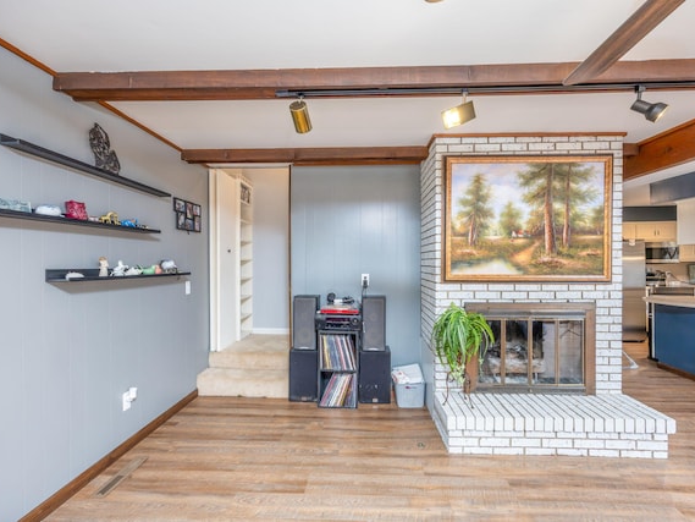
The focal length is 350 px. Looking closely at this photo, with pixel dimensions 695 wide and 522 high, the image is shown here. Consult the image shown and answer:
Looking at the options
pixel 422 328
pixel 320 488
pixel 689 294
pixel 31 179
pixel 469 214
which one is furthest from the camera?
pixel 689 294

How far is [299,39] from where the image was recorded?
163 centimetres

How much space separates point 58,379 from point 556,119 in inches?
142

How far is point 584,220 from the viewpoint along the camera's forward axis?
9.57 feet

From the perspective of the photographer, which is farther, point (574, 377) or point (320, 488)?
point (574, 377)

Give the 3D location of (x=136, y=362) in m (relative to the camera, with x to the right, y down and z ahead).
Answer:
(-1.54, 0.74, 2.50)

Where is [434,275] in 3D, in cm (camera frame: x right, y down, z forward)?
(74, 13, 306)

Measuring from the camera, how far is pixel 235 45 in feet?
5.46

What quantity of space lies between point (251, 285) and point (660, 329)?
5155 mm

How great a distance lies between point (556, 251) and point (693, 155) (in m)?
1.14

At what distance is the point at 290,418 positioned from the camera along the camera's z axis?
296cm

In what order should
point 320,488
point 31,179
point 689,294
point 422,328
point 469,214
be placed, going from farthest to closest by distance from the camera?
point 689,294 > point 422,328 > point 469,214 > point 320,488 > point 31,179

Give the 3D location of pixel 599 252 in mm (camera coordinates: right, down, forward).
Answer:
(2010, -68, 2905)

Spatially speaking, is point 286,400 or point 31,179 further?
point 286,400

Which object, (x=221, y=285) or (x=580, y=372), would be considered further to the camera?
(x=221, y=285)

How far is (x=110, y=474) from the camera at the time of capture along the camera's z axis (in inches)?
84.4

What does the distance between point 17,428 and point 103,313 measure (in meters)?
0.73

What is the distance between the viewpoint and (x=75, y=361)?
1.97 metres

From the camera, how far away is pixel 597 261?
9.53ft

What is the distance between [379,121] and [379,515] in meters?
2.50

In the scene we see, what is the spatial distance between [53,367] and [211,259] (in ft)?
6.45

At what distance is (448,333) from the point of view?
2607mm

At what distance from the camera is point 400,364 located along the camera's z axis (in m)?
3.66
